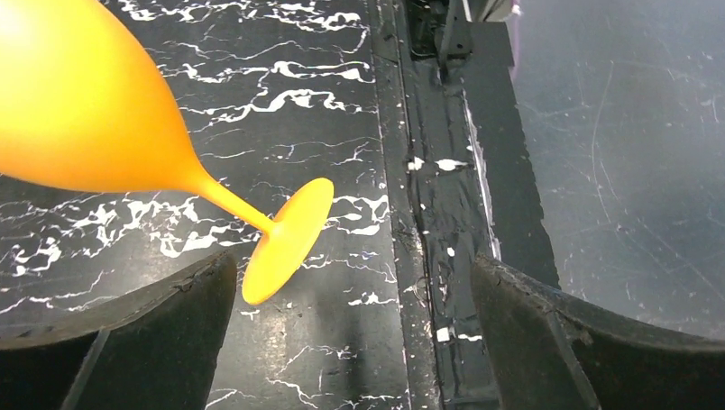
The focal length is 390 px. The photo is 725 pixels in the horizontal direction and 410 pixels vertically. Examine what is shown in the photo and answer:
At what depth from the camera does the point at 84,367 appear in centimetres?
6.6

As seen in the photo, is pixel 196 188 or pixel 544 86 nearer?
pixel 196 188

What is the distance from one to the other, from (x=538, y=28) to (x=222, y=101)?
14.60 inches

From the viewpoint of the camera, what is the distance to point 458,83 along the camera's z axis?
0.43 m

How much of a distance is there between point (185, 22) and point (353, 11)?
0.20m

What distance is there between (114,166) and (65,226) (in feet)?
0.93

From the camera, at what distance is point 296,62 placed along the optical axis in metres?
0.43

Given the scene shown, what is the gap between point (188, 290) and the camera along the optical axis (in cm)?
10.6

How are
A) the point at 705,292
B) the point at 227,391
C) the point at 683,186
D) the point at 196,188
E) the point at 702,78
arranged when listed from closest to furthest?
1. the point at 196,188
2. the point at 227,391
3. the point at 705,292
4. the point at 683,186
5. the point at 702,78

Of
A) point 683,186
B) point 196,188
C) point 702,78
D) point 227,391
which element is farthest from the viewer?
point 702,78

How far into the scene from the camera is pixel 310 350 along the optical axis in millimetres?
329

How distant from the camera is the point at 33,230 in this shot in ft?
1.18

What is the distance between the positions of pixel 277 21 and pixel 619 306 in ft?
1.52

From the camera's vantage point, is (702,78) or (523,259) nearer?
(523,259)

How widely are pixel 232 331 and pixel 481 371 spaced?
8.52 inches

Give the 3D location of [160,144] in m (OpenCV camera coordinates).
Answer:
(-0.082, -0.024, 0.157)

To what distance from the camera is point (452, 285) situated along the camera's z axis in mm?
354

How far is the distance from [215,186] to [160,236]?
0.22m

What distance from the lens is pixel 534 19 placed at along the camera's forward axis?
0.46m

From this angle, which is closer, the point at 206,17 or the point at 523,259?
the point at 523,259

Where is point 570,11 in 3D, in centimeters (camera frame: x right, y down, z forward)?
(24.9, -23.2, 46.9)

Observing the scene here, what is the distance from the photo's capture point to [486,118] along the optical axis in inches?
16.19

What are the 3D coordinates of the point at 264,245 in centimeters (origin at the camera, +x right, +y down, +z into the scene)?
(-4.9, 2.0, 19.6)
